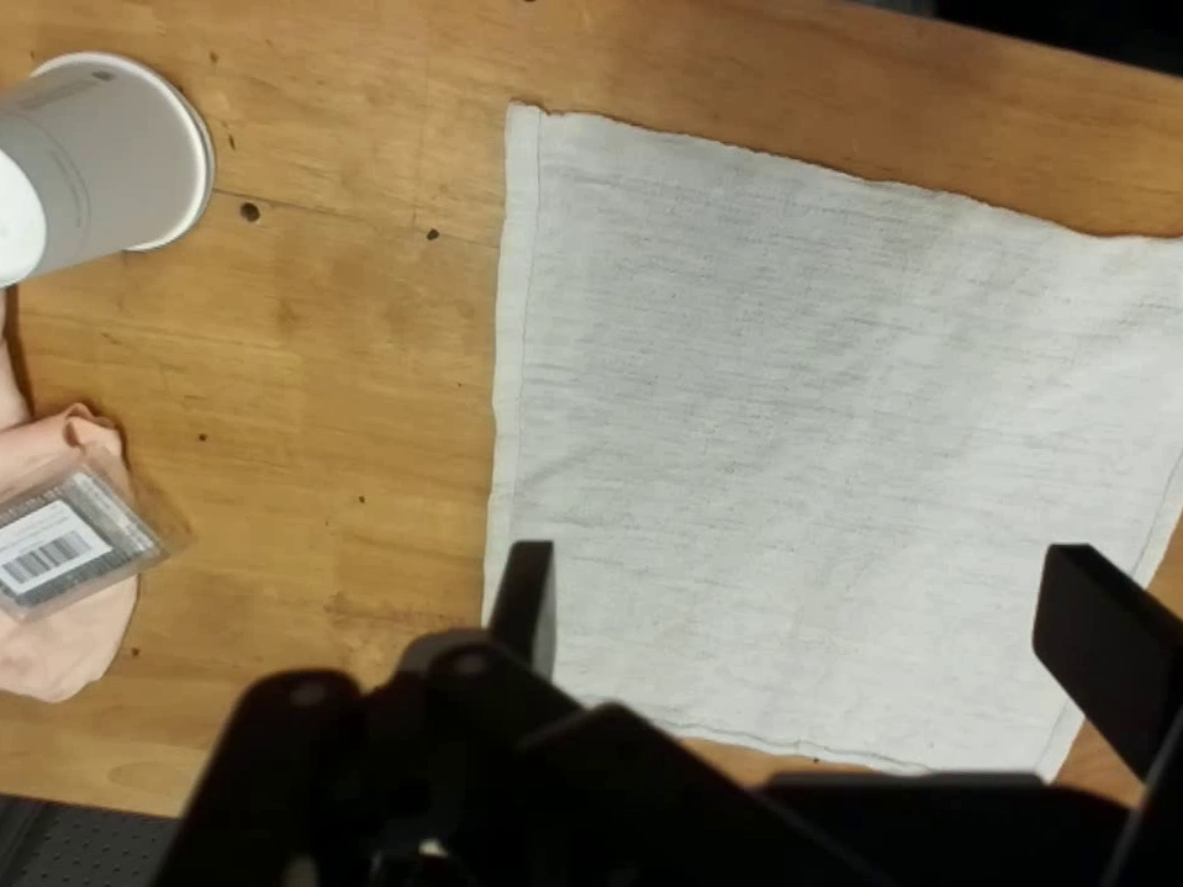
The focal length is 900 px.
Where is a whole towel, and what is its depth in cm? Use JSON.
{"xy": [823, 407], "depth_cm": 50.4}
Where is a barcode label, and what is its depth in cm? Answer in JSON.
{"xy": [47, 544], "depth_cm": 53.4}
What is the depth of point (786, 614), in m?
0.574
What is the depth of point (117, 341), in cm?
49.7
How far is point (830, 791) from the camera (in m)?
0.096
